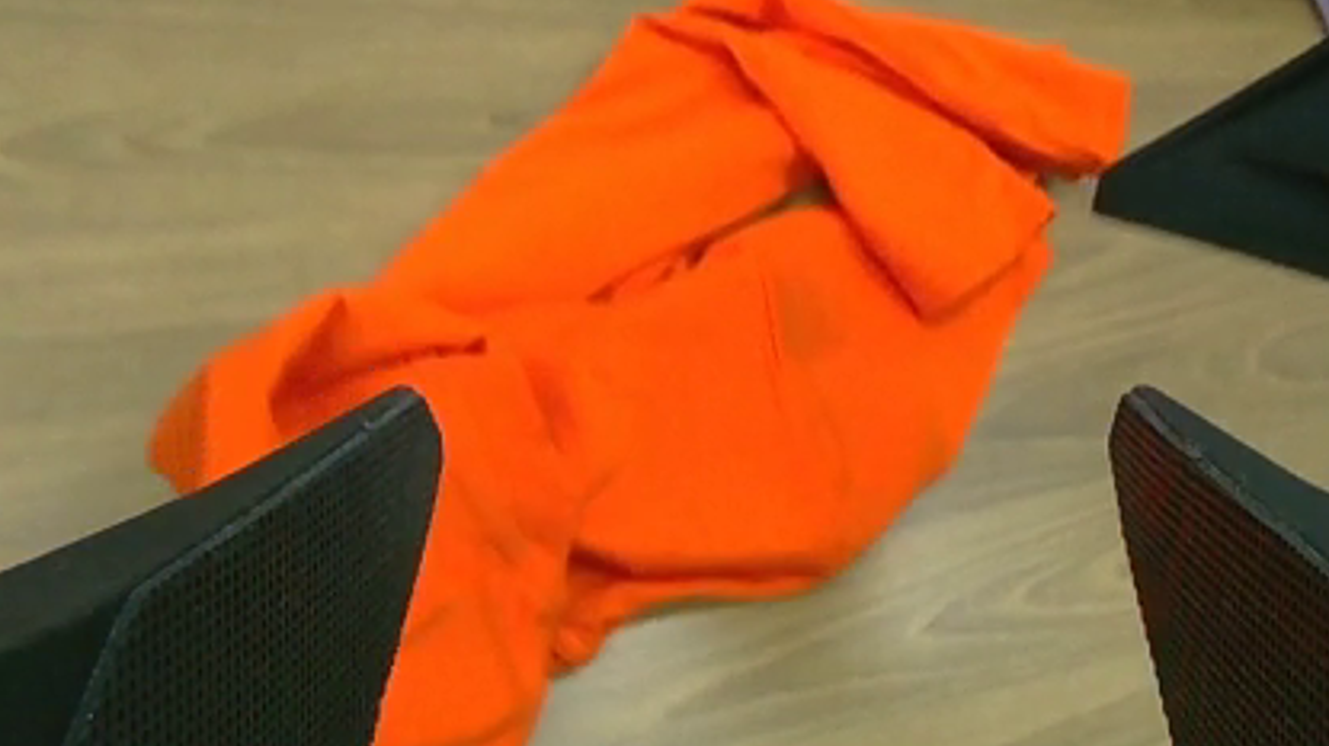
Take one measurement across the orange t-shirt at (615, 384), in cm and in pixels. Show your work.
True size ~ 17.0 cm
Edges: (463, 193), (782, 594)
Apparent size = sqrt((782 - 463)**2 + (594 - 193)**2) = 512 px
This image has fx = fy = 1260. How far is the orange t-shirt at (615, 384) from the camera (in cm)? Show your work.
Distance from the camera = focal length * true size / apparent size = 1260 * 17.0 / 512 = 41.8 cm
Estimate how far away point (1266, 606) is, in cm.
10.0
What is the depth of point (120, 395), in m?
0.361
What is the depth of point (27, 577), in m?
0.090
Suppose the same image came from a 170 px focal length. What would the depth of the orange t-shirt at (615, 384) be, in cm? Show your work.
Distance from the camera = focal length * true size / apparent size = 170 * 17.0 / 512 = 5.6 cm
